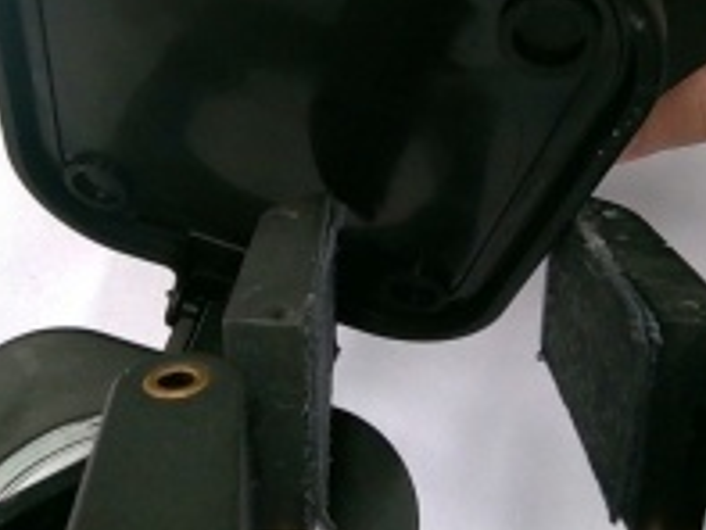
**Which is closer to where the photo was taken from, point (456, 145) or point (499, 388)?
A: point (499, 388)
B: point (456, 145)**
B: point (456, 145)

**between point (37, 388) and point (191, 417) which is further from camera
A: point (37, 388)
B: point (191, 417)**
A: point (37, 388)

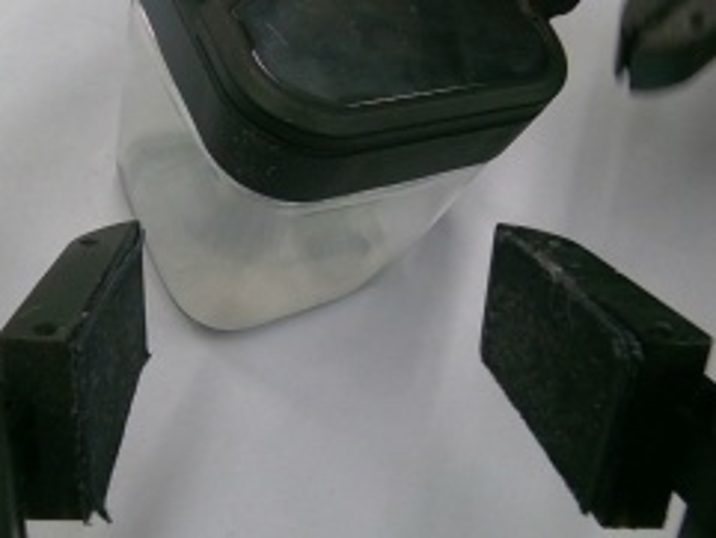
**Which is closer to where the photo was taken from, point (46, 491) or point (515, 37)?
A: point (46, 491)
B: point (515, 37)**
A: point (46, 491)

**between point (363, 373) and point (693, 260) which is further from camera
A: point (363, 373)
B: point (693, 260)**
B: point (693, 260)

